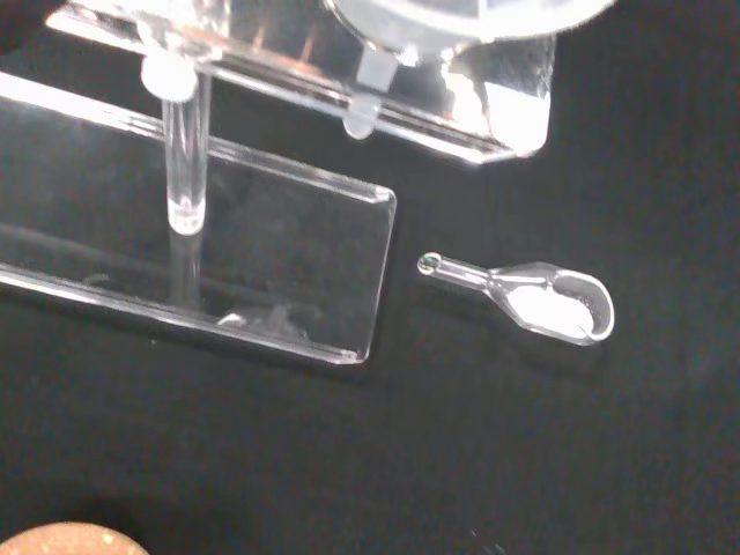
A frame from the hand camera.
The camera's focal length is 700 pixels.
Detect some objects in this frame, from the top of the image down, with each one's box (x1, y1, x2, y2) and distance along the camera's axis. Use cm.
clear acrylic stand: [47, 0, 555, 163]; 17.9 cm
clear glass tube: [162, 74, 212, 235]; 24.9 cm
clear acrylic stand: [0, 74, 395, 364]; 34.8 cm
clear glass scoop: [417, 253, 615, 346]; 37.2 cm

